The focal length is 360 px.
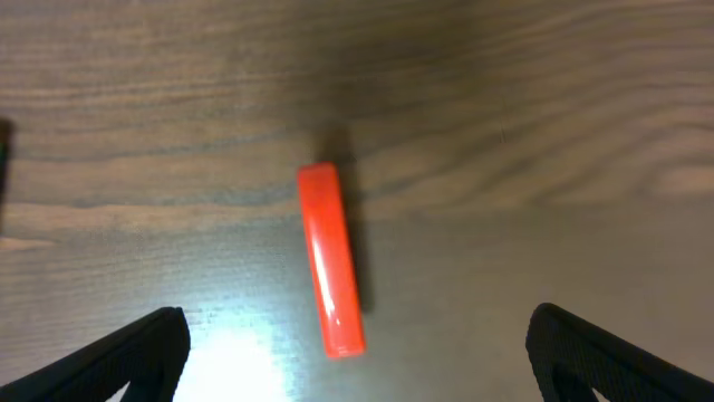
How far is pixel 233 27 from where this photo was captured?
0.203m

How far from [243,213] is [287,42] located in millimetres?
101

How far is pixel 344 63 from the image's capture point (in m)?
0.208

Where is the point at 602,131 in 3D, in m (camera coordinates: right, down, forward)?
(0.154, -0.042, 0.222)

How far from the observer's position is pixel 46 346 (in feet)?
0.675

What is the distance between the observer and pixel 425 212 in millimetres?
217

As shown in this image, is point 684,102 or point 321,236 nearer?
point 321,236

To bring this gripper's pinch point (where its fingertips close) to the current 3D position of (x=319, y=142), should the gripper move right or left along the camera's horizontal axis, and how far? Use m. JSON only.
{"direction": "left", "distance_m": 0.019}

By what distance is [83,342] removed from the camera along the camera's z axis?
0.207 meters

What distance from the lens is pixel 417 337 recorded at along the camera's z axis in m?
0.221

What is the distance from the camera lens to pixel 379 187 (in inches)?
8.42

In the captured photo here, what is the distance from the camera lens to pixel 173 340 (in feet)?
0.293

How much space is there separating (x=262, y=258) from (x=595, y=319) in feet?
0.693

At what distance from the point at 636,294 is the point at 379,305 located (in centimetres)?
16.5

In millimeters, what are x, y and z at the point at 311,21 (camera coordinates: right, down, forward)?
(-24, -101, 206)

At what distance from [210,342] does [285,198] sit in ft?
0.314

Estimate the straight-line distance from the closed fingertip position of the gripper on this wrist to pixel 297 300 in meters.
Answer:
0.126

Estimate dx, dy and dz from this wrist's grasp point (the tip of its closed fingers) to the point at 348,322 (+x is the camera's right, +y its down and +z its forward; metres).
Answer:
(-0.002, 0.026, 0.085)

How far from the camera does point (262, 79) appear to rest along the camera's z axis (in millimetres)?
206

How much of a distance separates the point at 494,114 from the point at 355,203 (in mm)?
99

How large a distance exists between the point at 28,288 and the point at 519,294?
11.34 inches

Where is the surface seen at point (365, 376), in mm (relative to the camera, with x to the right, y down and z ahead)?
(7, 108, 220)

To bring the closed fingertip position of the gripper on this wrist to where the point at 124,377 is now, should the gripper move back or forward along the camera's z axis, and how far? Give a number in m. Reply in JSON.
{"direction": "back", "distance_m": 0.022}

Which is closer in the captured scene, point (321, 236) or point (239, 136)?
point (321, 236)
